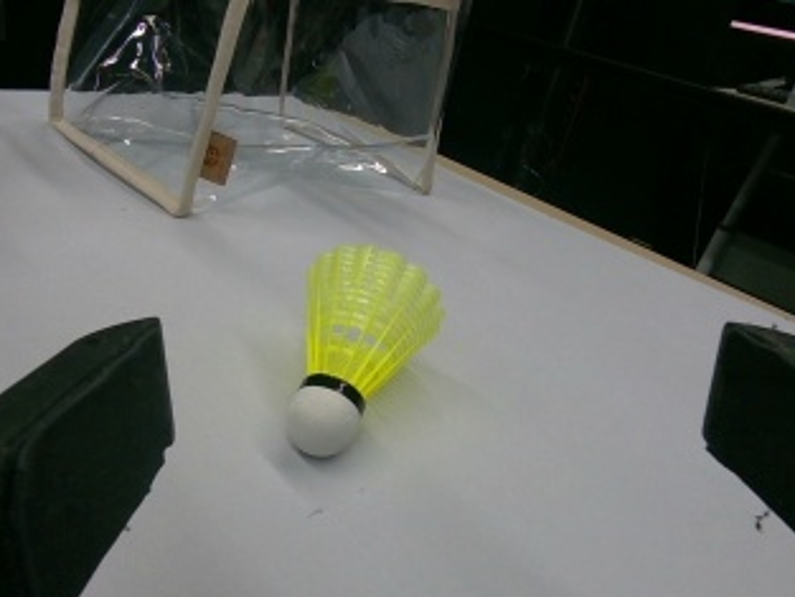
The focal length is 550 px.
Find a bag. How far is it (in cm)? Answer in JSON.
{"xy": [217, 95], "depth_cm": 33.9}
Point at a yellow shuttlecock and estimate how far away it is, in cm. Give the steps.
Pixel: (374, 298)
Endpoints: (354, 439), (382, 250)
Span in pixels = sqrt((382 - 354)^2 + (439 - 250)^2) = 191 px
True span ≈ 7.7 cm
Depth = focal length * true span / span in pixels = 550 * 7.7 / 191 = 22.2 cm
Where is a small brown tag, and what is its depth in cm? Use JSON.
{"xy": [222, 143], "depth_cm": 35.0}
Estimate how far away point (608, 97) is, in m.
1.759
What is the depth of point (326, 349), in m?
0.214
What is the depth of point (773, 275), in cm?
143.8
